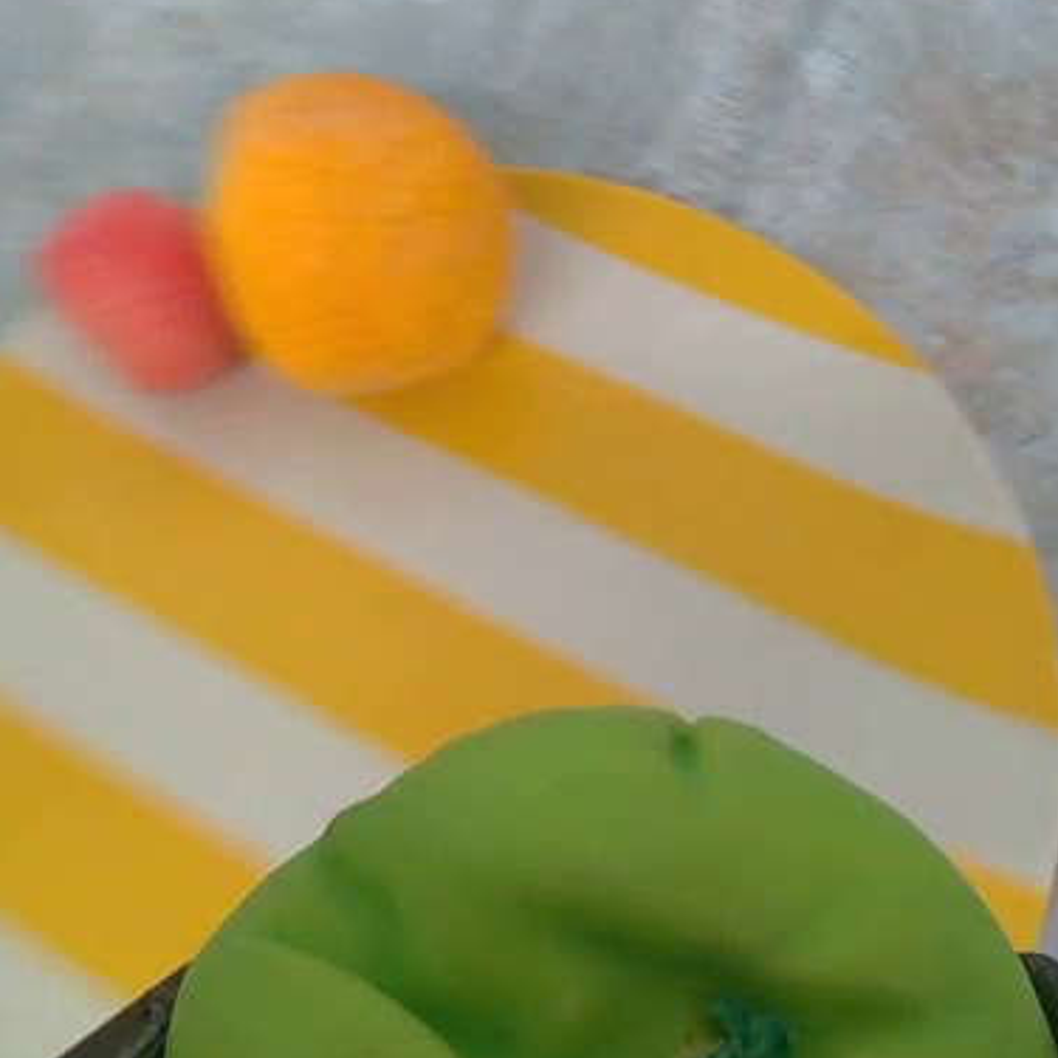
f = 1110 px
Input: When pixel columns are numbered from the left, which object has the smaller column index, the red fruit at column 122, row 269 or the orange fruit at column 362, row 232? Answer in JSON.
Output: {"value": "the red fruit"}
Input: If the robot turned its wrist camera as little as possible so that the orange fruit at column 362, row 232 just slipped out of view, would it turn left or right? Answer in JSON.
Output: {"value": "right"}
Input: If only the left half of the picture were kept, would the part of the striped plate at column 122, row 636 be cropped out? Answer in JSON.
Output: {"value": "no"}
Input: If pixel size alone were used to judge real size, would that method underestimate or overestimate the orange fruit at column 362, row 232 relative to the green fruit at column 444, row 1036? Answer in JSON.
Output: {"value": "underestimate"}
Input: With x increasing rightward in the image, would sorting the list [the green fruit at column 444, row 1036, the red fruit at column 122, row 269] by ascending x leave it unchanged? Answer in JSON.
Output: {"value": "no"}
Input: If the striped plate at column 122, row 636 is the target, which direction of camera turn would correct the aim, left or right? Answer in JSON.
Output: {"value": "left"}
